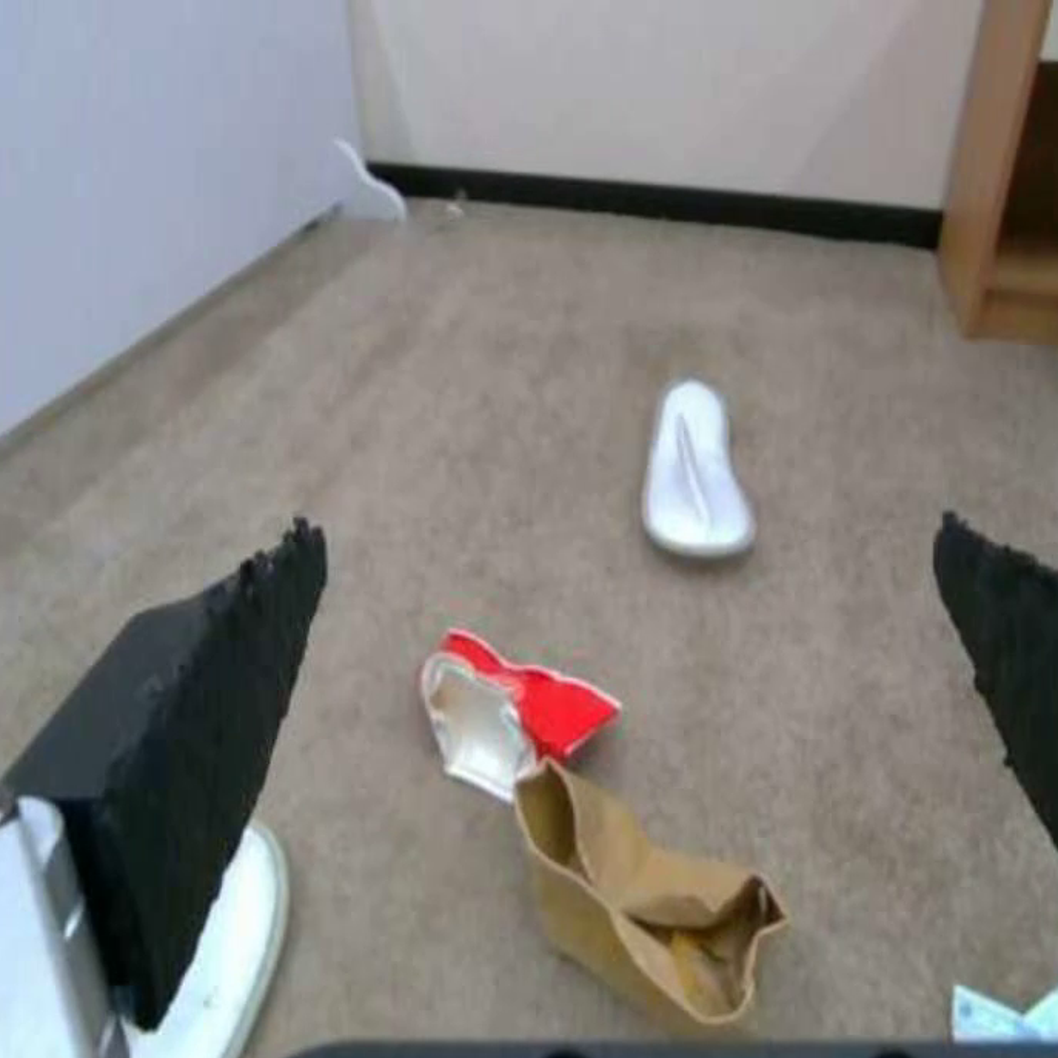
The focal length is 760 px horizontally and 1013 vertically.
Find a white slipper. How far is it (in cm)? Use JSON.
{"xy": [698, 518], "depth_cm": 73.5}
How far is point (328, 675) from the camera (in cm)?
63.9
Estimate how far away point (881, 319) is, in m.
1.124
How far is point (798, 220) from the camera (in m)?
1.375
